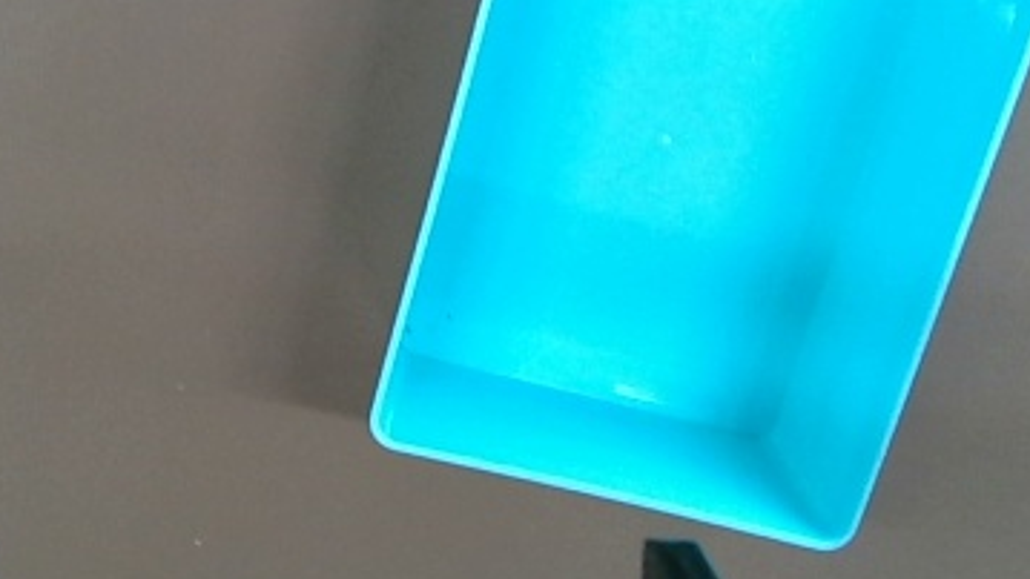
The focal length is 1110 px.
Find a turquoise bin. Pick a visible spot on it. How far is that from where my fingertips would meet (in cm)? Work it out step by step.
Where the fingertips would meet: at (326, 566), depth ≈ 16.4 cm
Turquoise bin: at (758, 27), depth ≈ 58.0 cm
Ahead = object depth − fingertip depth = 58.0 − 16.4 = 41.6 cm
Right of the fingertips ≈ 19.9 cm
Down from the fingertips ≈ -13.0 cm
Total distance = √(ahead² + right² + down²) = √(41.6² + 19.9² + (-13.0)²) = 47.9 cm
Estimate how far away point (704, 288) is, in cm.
60.8
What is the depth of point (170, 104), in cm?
59.3
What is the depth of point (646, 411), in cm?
62.0
